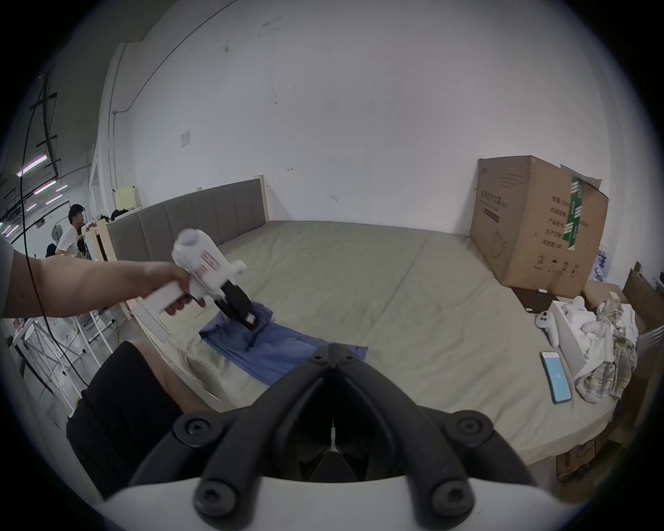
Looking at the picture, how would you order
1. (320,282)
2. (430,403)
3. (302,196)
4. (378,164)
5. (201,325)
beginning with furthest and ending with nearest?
(302,196) > (378,164) > (320,282) > (201,325) > (430,403)

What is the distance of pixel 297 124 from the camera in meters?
1.134

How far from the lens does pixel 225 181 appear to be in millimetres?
1552

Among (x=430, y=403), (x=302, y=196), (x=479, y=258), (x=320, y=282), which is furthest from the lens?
(x=302, y=196)

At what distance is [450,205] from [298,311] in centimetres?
109.7

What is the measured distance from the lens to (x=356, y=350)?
1.283 feet

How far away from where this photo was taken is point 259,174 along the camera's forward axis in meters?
1.409

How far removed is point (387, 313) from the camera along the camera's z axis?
509 mm

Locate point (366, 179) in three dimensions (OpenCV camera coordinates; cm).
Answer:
(21.9, -55.6, 117.2)

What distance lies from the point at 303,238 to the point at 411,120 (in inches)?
38.07

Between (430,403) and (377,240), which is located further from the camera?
(377,240)

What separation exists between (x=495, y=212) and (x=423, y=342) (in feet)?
2.464

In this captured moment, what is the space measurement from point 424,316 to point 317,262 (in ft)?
1.520

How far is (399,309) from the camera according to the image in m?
0.521

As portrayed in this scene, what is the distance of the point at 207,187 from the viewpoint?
166.2 centimetres

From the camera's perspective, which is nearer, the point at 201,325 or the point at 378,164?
the point at 201,325

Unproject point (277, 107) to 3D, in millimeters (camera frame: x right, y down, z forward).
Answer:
(-397, -1166, 1103)

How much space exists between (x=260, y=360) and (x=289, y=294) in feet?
0.886

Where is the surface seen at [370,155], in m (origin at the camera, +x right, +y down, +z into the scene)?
(0.241, -0.688, 1.090)

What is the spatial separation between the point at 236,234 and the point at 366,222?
0.894m

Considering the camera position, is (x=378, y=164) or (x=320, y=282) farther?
(x=378, y=164)

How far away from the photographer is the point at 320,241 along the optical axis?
1007mm

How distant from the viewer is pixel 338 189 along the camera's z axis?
126.4 cm
